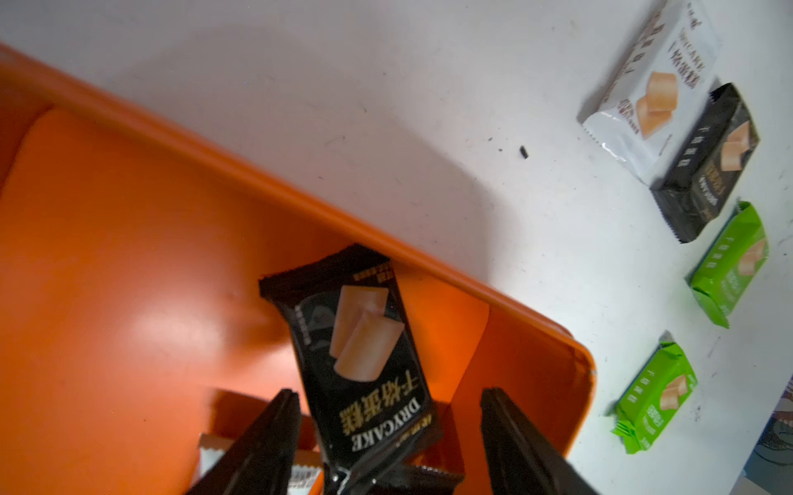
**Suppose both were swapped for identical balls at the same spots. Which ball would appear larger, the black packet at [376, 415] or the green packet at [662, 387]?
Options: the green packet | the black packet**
the black packet

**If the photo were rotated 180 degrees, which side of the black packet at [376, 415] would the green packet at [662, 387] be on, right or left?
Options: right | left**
left

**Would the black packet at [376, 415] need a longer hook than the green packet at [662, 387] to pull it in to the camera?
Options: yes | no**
no

